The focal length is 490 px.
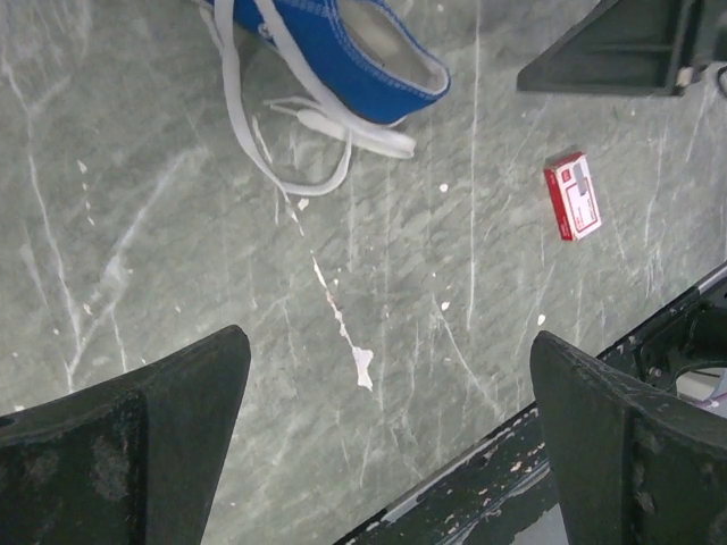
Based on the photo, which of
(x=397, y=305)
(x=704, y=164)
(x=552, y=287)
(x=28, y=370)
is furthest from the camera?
(x=704, y=164)

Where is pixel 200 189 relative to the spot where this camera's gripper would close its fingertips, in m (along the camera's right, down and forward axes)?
(-0.109, -0.071, 0.167)

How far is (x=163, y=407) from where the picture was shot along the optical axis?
10.0 centimetres

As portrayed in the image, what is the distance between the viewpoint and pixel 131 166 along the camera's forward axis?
0.987 feet

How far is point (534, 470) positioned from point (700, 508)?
0.453 meters

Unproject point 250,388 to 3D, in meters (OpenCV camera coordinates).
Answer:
(-0.078, 0.081, 0.348)

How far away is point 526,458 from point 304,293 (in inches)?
10.98

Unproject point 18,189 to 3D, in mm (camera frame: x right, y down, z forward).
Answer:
(-187, -45, 283)

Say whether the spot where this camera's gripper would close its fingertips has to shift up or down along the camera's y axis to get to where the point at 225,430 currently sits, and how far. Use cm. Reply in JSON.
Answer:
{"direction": "down", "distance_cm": 2.4}

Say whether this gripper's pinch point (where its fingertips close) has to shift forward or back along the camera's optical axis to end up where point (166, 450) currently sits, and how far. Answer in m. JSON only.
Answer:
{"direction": "back", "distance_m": 0.047}

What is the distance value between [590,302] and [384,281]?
0.224m

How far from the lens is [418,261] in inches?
15.08

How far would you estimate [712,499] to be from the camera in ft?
0.184

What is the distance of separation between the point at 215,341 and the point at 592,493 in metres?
0.095

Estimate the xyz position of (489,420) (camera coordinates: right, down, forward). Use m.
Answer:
(0.114, 0.134, 0.434)

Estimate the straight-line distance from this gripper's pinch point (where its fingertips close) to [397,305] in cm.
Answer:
23.3

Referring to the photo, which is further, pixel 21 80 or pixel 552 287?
pixel 552 287

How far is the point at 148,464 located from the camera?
9.5cm

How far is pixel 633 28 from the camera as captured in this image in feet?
0.850

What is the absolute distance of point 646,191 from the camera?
0.470 metres

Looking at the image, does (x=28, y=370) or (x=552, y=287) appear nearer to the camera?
(x=28, y=370)

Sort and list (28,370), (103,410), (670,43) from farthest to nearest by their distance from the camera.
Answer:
(28,370)
(670,43)
(103,410)

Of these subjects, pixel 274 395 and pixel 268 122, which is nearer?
pixel 268 122

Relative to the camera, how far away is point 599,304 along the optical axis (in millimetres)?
467

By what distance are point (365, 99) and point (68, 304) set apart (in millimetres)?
212

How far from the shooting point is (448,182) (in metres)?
0.382
